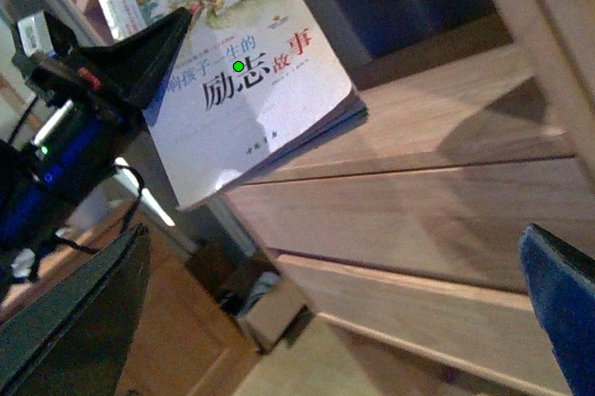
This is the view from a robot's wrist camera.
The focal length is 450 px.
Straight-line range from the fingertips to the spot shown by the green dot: 208 mm.
